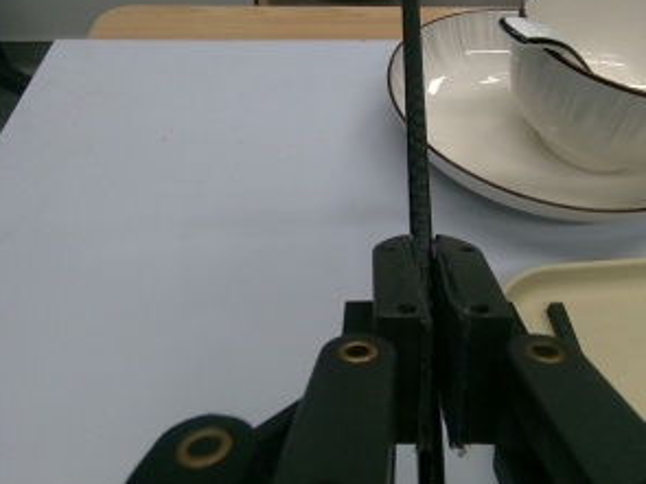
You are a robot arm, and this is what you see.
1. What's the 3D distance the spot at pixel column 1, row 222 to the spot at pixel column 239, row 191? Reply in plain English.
My estimate is 10.8 centimeters.
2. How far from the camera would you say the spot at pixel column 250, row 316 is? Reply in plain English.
The depth is 19.9 centimeters.
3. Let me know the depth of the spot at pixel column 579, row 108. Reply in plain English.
Approximately 19.0 centimeters.
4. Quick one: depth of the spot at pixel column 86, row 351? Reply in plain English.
Estimated at 19.2 centimeters.
